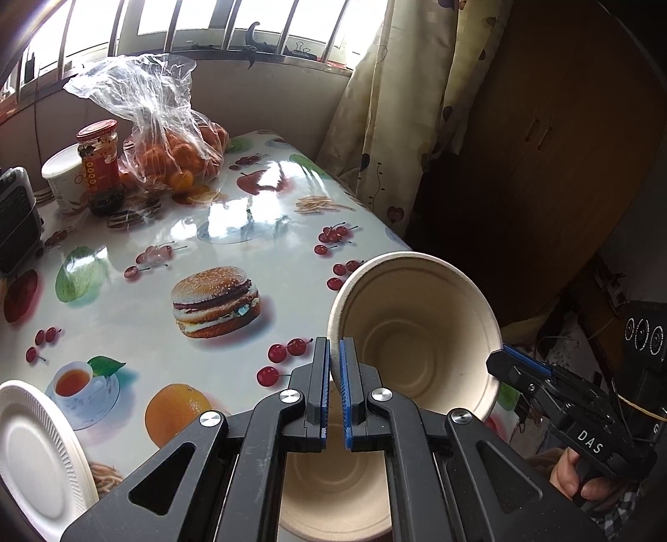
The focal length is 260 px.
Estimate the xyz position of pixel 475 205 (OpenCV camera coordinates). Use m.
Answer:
(0.534, -0.275, 0.818)

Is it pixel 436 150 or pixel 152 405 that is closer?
pixel 152 405

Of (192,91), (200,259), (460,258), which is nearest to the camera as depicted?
(200,259)

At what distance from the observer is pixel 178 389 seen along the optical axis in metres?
0.178

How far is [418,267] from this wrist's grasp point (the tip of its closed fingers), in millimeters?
90

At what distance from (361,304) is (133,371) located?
211mm

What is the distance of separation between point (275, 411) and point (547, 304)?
3.358 feet

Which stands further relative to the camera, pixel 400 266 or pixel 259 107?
pixel 259 107

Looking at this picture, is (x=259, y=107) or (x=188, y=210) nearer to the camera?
(x=188, y=210)

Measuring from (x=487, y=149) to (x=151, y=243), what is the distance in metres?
1.009

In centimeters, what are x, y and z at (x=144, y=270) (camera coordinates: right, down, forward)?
(-21.6, -1.1, 23.8)

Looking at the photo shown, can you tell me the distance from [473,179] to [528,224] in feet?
0.873

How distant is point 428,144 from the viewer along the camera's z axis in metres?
0.498

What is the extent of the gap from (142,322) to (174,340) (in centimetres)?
4.2

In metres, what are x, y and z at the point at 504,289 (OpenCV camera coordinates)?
(0.653, 0.037, 0.812)

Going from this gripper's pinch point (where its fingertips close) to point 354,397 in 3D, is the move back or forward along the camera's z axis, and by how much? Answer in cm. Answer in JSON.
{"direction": "back", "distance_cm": 5.1}

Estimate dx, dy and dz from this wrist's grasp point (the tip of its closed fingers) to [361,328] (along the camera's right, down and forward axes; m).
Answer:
(0.021, -0.001, 0.044)

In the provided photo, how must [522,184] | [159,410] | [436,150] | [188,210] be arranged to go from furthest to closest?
[436,150] > [522,184] > [188,210] > [159,410]

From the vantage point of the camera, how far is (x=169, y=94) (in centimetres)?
28.2

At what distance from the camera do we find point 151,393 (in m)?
0.165

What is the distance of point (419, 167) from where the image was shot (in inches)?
20.79

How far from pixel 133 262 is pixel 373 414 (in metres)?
0.304

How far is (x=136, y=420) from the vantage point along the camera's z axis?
0.472 feet

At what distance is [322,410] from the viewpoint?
7.6cm

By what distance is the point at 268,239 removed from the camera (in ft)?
1.077

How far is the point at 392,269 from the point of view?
0.173 meters

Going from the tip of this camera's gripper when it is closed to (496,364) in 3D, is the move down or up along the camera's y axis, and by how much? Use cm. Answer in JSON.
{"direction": "down", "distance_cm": 2.2}
